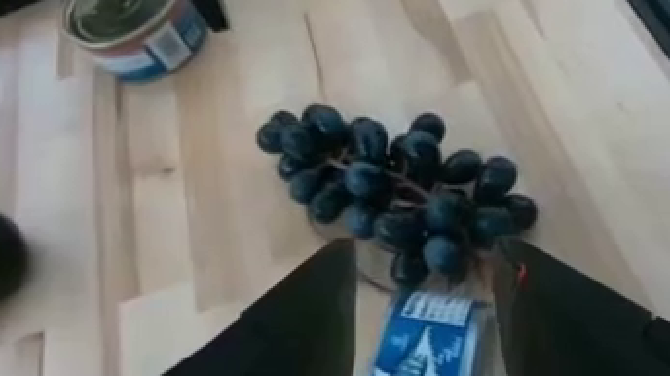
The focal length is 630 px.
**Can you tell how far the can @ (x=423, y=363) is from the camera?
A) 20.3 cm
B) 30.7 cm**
A

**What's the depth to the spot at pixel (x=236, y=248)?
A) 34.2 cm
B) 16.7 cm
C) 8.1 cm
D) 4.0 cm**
A

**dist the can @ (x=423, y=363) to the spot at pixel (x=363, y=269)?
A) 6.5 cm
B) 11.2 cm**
B

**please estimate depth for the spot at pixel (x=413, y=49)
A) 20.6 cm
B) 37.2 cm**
B

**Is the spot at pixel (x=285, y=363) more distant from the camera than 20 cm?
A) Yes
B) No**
B

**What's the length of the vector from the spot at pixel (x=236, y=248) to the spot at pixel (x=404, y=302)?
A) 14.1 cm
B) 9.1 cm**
A

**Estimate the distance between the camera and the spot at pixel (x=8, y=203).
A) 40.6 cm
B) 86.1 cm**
A

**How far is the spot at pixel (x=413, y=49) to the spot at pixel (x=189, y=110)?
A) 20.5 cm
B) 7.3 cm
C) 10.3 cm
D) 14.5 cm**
D

